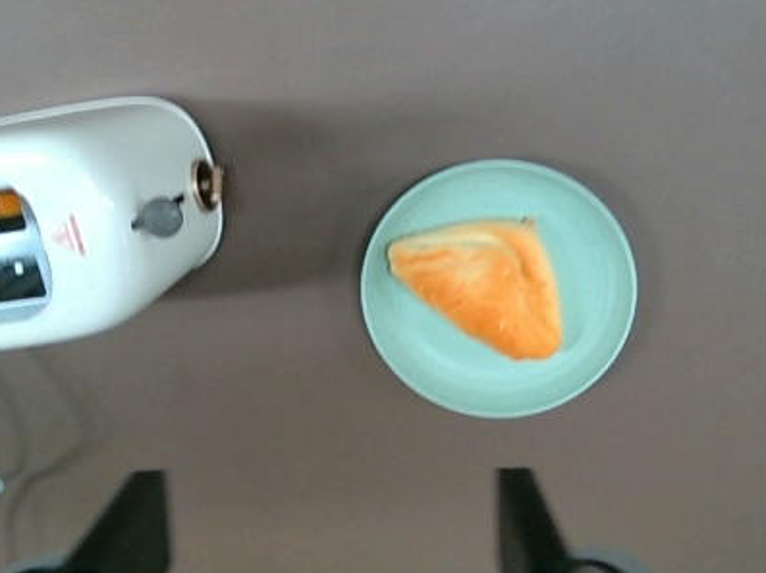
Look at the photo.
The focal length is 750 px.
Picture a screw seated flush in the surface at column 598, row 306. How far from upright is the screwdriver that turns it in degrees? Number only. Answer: 7
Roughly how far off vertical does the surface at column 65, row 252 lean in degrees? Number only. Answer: 86
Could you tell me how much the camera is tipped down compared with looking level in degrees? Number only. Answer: 69
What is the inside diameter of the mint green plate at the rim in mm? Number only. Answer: 190
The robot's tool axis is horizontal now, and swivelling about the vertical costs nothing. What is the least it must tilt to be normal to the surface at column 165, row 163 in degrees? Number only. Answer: 0
